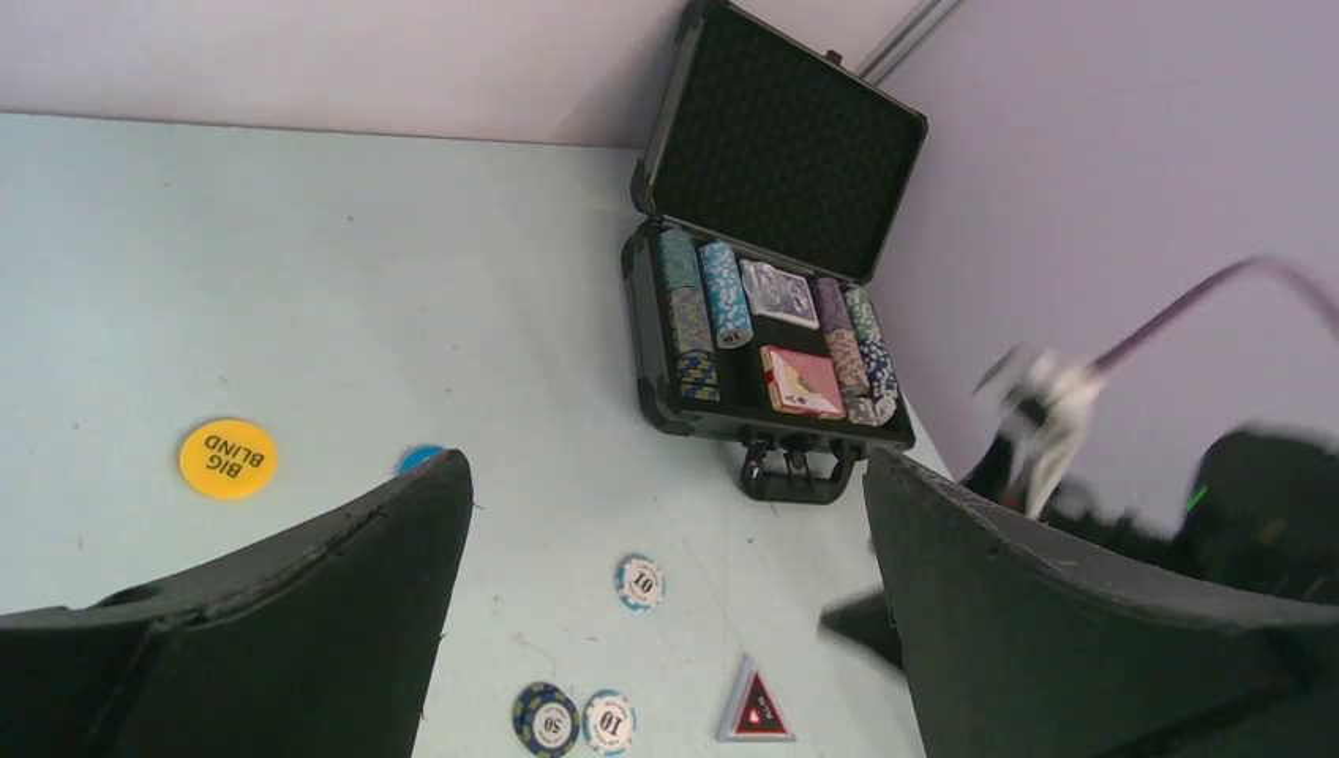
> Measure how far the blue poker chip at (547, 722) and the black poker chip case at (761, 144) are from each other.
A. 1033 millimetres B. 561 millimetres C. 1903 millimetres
B
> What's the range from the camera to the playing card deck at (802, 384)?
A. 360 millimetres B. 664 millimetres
B
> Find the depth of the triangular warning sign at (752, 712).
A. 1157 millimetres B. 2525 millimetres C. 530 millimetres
C
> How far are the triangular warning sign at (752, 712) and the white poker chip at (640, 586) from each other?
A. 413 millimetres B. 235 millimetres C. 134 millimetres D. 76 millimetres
C
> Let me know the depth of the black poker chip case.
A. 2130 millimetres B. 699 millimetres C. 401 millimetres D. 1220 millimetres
B
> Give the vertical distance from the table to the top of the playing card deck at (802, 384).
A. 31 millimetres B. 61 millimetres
B
